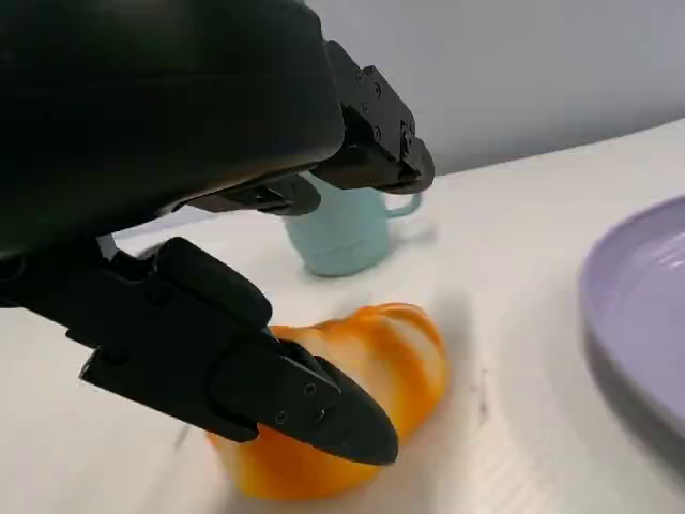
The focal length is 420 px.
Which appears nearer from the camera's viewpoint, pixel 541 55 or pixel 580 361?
pixel 580 361

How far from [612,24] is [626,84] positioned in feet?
0.17

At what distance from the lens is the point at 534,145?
41.4cm

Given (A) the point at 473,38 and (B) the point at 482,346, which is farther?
(A) the point at 473,38

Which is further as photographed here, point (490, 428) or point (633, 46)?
point (633, 46)

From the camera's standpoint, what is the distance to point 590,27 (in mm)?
350

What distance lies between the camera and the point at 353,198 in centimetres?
27.8

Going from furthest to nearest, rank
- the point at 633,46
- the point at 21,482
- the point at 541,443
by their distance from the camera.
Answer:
the point at 633,46 → the point at 21,482 → the point at 541,443

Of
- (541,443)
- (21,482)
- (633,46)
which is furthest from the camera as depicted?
(633,46)

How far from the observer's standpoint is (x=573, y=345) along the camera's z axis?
189 millimetres

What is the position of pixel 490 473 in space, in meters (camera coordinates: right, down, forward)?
(0.051, 0.077, 0.149)

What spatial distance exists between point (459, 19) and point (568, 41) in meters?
0.10

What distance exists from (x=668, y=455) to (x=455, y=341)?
9.5cm

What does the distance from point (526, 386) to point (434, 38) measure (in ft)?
1.08

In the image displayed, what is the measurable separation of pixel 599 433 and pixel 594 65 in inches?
13.37

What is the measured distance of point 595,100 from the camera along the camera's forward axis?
0.38 m

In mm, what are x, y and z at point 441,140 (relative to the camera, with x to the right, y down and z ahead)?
(96, -122, 435)

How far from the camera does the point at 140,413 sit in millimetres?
238

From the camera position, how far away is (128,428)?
230mm

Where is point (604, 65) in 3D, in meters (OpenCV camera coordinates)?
(0.223, -0.169, 0.363)

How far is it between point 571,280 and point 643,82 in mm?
252

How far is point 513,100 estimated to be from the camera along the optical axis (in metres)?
0.40

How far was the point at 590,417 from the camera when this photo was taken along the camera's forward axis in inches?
6.18
